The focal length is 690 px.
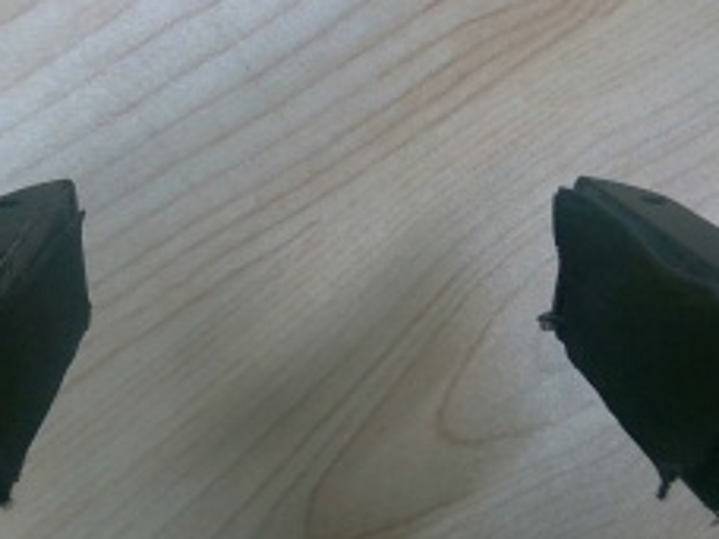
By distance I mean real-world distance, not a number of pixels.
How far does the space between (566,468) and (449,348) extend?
30 millimetres

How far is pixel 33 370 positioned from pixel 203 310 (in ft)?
0.146

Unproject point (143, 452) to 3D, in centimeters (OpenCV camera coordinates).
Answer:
(-3.9, 3.3, 12.1)

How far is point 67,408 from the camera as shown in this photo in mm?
120

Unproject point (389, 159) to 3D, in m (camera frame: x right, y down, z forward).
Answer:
(0.005, -0.021, 0.130)

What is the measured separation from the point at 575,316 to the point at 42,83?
0.339ft

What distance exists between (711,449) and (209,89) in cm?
9.8

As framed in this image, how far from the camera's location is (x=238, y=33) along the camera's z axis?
12.9 cm

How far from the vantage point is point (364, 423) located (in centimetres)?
12.6

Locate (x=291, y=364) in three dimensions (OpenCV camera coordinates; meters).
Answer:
(-0.013, 0.017, 0.125)

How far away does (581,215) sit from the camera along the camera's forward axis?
102 millimetres

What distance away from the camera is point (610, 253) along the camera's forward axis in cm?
9.6

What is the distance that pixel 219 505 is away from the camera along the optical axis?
122 millimetres

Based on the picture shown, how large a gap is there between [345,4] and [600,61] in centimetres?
5.0

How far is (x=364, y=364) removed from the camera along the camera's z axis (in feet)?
0.415

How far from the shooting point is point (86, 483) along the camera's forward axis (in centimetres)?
11.9

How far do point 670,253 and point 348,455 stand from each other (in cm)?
6.5

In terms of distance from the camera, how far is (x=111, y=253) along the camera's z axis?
12.3 centimetres
